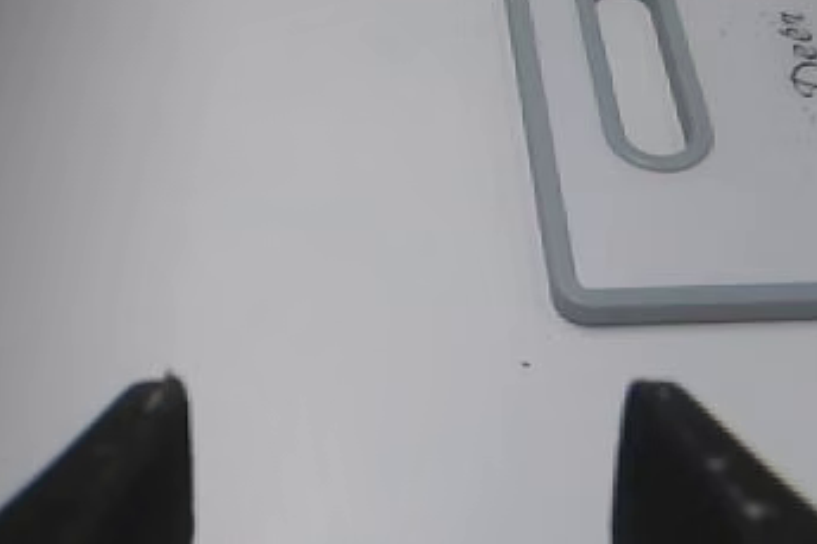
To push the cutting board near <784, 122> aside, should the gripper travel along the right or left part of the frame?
right
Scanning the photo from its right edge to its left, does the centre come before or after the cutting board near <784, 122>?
after
